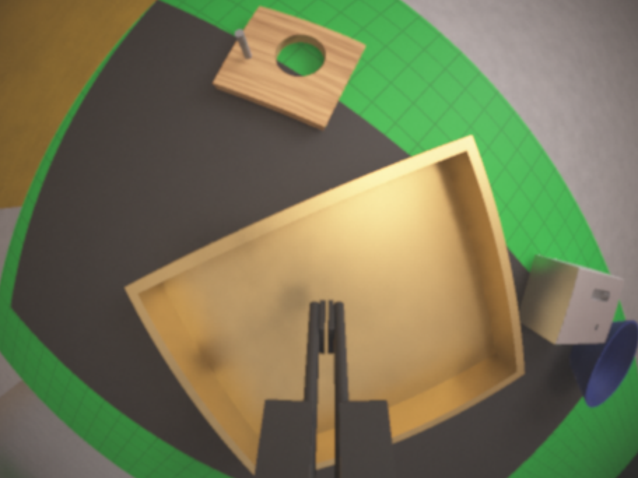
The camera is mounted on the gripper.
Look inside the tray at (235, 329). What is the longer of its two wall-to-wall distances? 19.9 centimetres
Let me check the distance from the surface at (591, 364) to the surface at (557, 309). 9.5 centimetres
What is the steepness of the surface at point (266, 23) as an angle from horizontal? 0°
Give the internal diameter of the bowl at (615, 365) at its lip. 8.9 centimetres
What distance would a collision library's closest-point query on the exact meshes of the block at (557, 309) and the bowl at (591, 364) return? 0.9 centimetres
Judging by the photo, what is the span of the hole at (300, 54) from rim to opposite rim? 3.1 centimetres
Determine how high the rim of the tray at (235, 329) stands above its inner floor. 3.1 centimetres
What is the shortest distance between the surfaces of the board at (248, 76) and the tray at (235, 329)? 3.5 centimetres
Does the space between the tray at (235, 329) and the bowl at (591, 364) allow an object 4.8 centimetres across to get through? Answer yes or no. Yes
